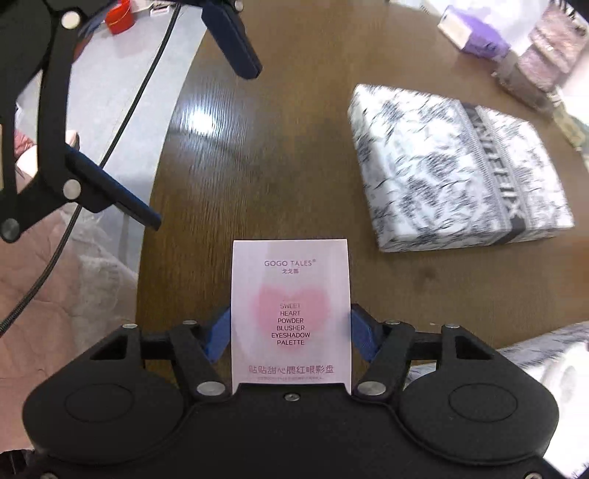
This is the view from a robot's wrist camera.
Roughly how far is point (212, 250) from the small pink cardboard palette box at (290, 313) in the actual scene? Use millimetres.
110 mm
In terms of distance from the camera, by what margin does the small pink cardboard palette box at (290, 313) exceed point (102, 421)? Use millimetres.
91 mm
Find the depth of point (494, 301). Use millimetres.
209 mm
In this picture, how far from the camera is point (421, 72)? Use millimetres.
305 mm
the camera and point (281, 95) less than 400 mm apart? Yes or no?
yes
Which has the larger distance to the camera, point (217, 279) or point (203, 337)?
point (217, 279)
